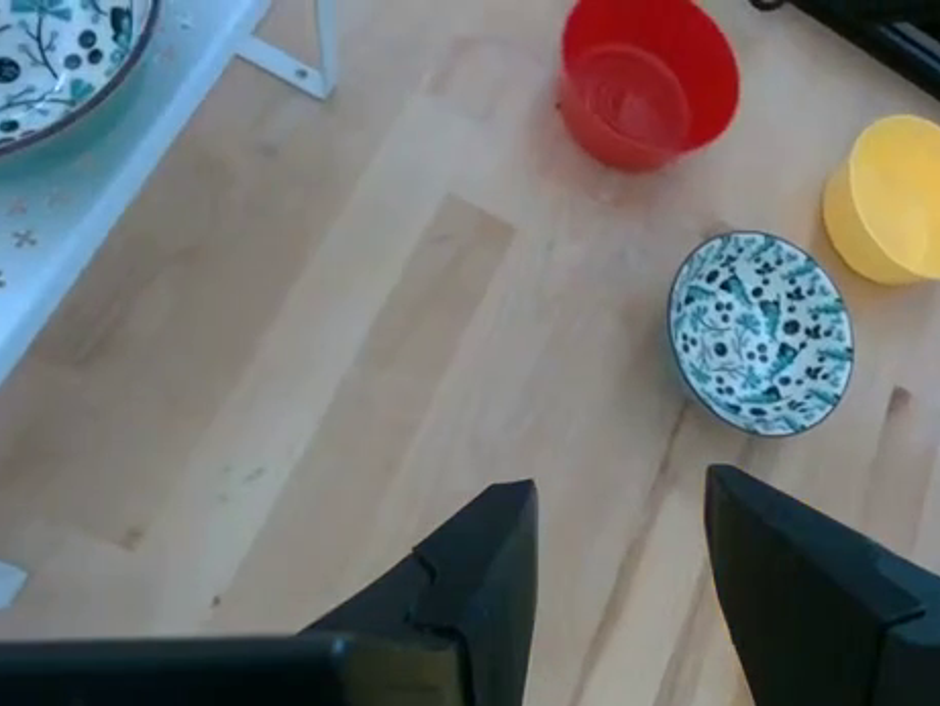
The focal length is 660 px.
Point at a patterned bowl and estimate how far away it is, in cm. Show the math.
Location: (759, 325)
Opposite edges: (761, 233), (761, 433)
Size in pixels = 433 - 233 = 200 px
Actual size ≈ 11.7 cm
Distance from the camera = focal length × actual size / size in pixels = 660 × 11.7 / 200 = 38.6 cm
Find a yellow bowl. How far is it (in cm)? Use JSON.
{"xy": [908, 200], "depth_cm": 48.2}
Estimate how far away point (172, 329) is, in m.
0.340
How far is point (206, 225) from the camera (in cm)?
35.4
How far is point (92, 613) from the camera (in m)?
0.306
